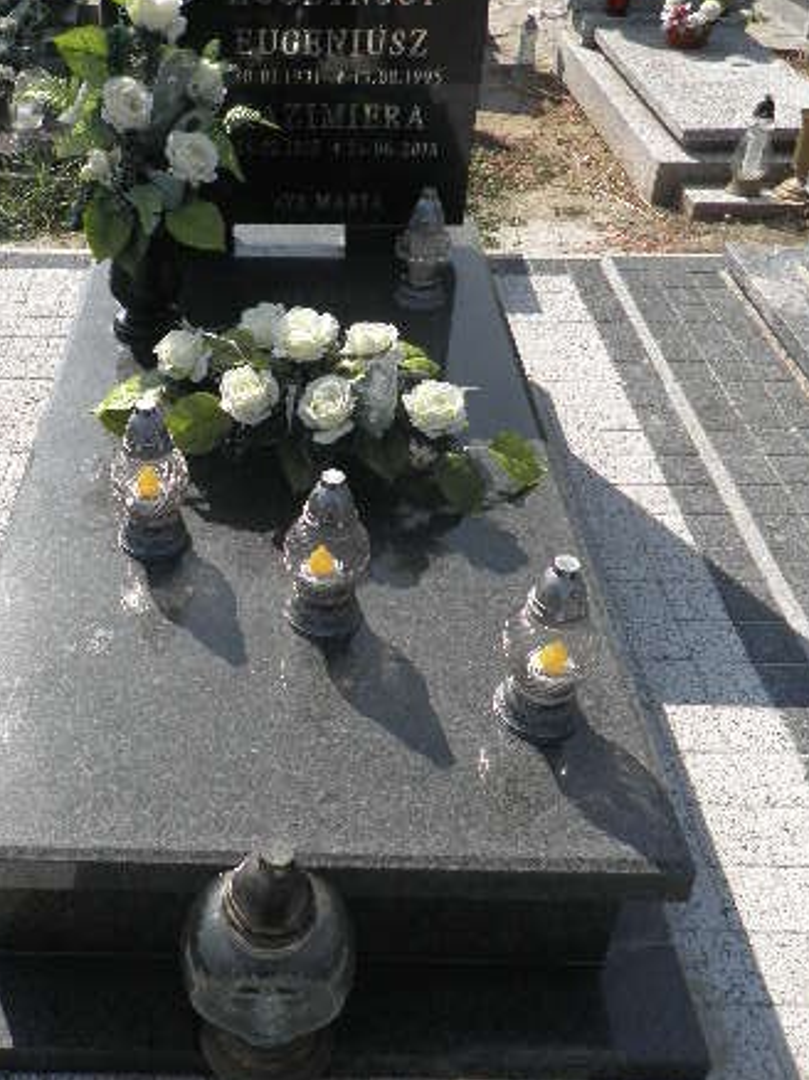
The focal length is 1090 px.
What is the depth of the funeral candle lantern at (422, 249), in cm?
233.4
